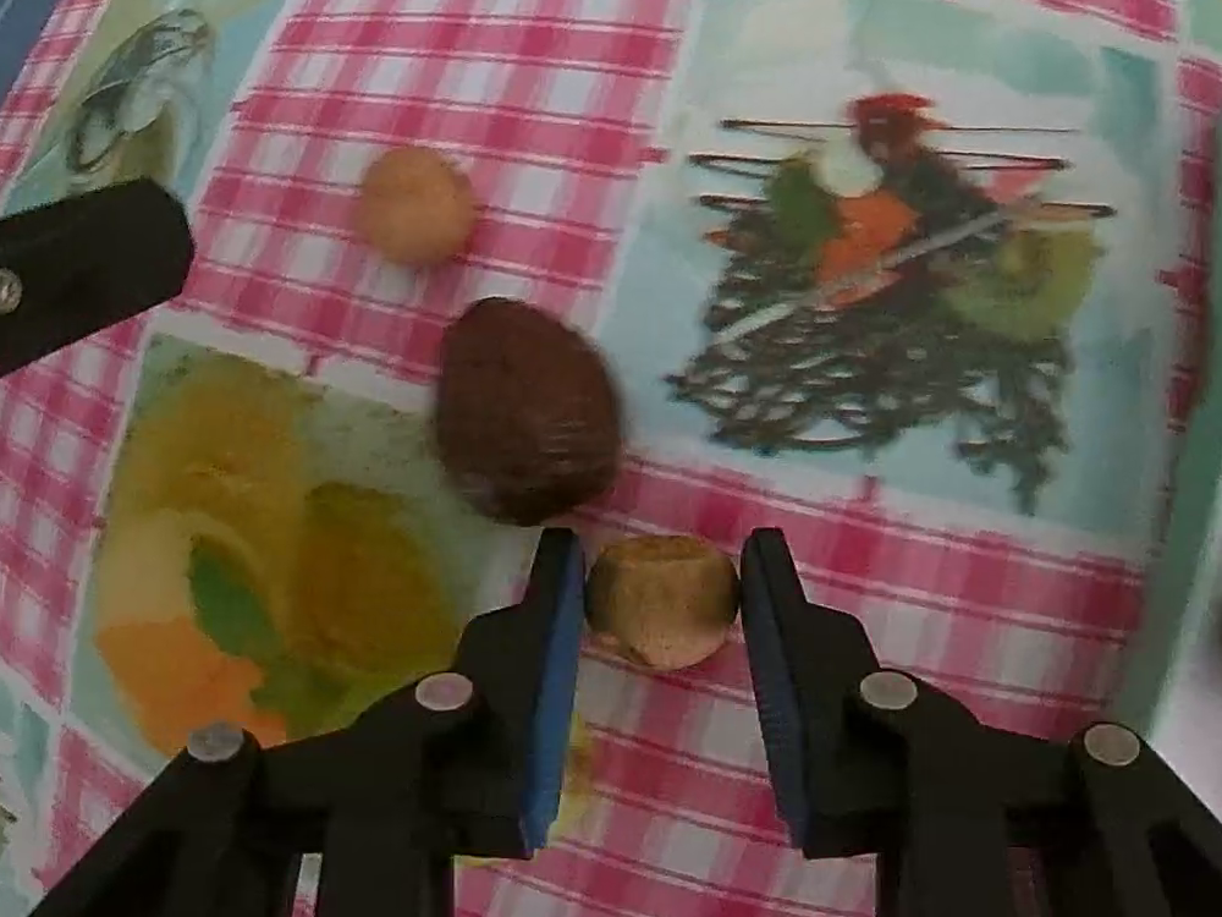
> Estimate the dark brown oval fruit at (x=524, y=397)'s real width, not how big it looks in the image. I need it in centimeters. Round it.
about 3 cm
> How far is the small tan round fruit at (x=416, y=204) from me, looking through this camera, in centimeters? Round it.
about 14 cm
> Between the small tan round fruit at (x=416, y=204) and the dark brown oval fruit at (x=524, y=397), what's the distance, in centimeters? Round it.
about 5 cm
